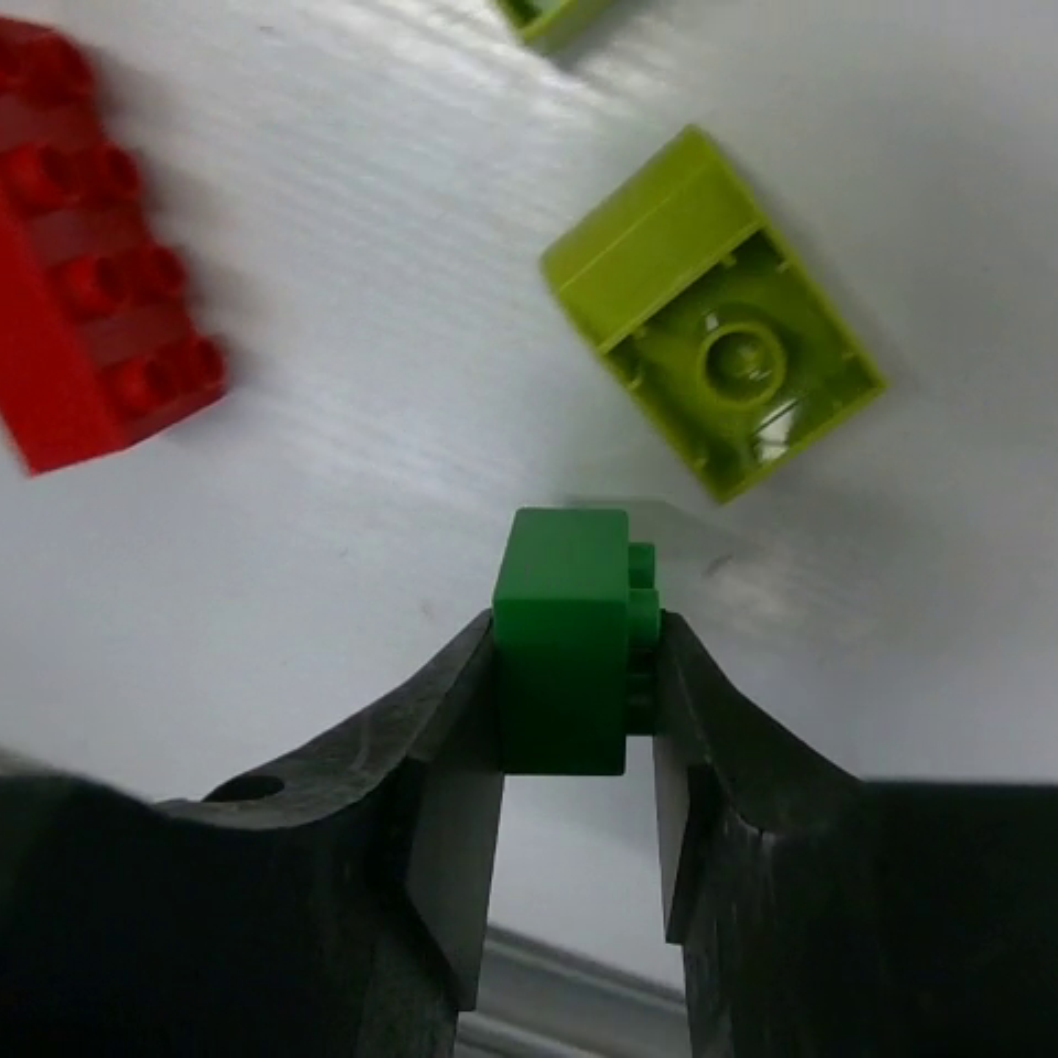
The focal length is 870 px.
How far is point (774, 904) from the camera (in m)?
0.050
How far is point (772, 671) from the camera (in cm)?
17.2
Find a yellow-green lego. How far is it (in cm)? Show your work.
Pixel: (686, 292)
Opposite edges: (614, 194), (803, 446)
Span in the image = √((803 - 614)² + (446 - 194)²) = 315 px
Physical span ≈ 4.7 cm
Distance from the camera = focal length · physical span / span in the image = 870 · 4.7 / 315 = 13.0 cm
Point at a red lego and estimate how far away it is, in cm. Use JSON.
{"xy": [18, 221], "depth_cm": 11.9}
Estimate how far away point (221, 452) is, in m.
0.163
